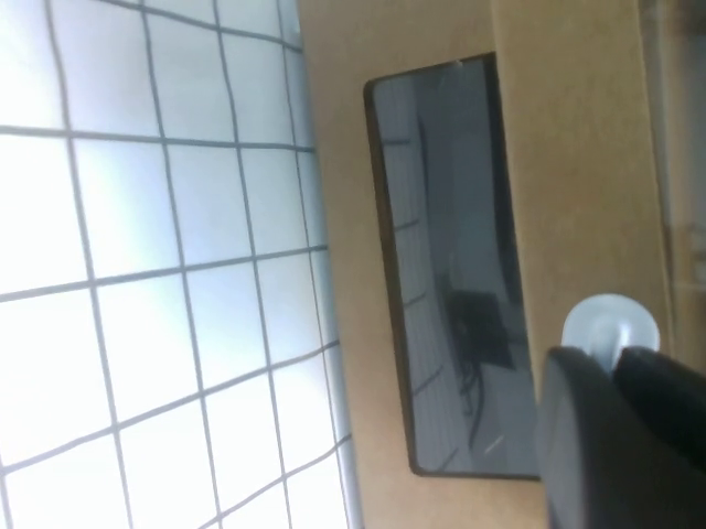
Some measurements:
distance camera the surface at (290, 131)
about 30.9 centimetres

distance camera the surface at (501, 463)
about 28.5 centimetres

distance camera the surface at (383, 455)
about 31.0 centimetres

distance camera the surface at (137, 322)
about 23.0 centimetres

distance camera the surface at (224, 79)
about 27.5 centimetres

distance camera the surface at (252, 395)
about 27.5 centimetres

